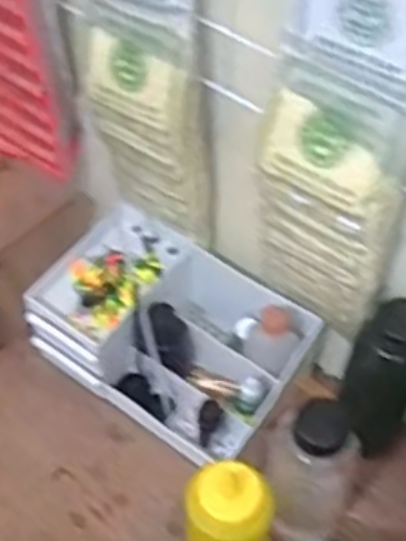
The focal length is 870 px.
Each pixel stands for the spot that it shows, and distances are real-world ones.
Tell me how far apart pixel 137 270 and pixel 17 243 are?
5.26 inches

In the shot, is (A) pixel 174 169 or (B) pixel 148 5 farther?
(A) pixel 174 169

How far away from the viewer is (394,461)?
785 millimetres

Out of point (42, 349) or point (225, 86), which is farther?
point (42, 349)

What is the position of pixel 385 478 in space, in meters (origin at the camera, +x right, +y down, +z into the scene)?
(0.159, 0.182, 0.783)

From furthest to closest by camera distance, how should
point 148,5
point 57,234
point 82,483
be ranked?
1. point 57,234
2. point 82,483
3. point 148,5

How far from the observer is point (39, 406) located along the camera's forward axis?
2.659 ft

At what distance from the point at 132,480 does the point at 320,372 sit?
0.203 meters

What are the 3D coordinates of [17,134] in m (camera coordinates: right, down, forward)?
(-0.188, -0.138, 0.873)

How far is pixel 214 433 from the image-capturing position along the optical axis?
2.578 feet

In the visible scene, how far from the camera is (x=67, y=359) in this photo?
0.807m

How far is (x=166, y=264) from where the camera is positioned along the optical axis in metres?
0.827

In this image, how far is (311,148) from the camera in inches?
22.61

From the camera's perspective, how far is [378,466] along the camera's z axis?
0.790 meters

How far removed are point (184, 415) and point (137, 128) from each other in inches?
10.51

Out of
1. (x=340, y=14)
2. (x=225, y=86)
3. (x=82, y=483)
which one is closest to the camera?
(x=340, y=14)

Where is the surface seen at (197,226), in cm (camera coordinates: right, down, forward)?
(-0.5, -4.0, 78.4)

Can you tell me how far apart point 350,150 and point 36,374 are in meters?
0.401

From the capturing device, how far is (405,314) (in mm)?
691

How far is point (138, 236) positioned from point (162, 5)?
0.904ft

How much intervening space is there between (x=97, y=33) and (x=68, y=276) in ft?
0.798

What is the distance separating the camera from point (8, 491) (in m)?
0.775

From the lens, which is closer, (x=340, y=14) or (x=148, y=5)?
(x=340, y=14)
